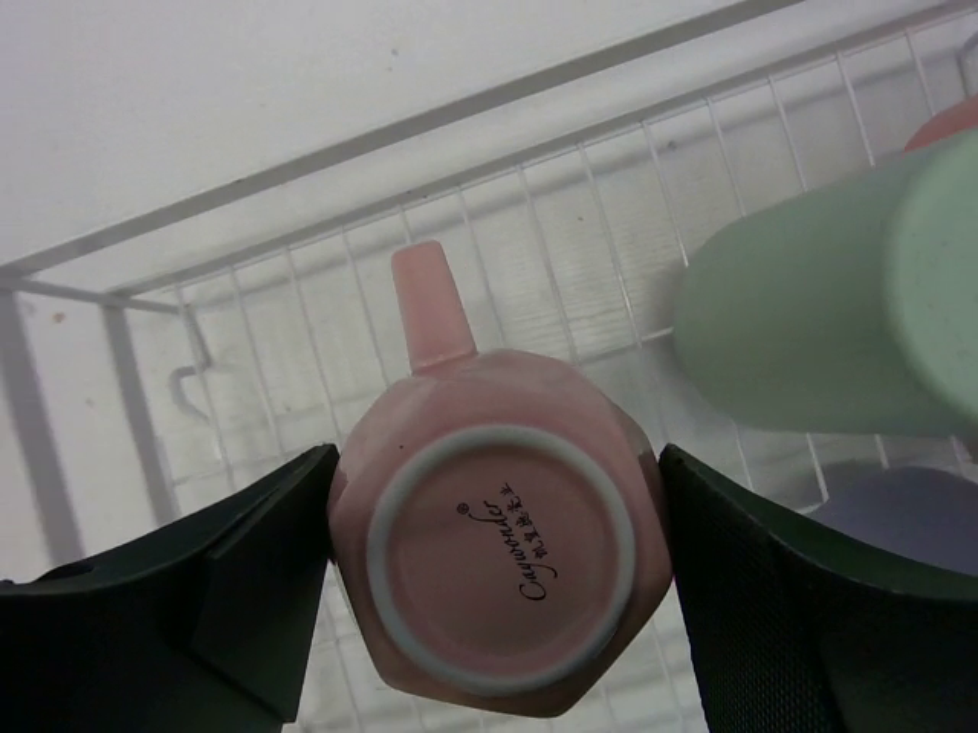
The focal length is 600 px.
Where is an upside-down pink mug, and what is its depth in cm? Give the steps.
Location: (498, 558)
Opposite edges: (455, 702), (548, 357)
Apparent size = √((548 - 455)² + (702 - 357)²) = 357 px
Real size ≈ 6.7 cm
Distance = focal length × real size / apparent size = 600 × 6.7 / 357 = 11.3 cm
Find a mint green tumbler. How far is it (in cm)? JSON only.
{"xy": [827, 304], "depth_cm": 13.0}
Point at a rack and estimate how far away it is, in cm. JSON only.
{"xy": [306, 216], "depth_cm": 29.8}
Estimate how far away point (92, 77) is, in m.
0.306
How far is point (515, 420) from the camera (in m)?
0.099
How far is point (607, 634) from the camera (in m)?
0.102
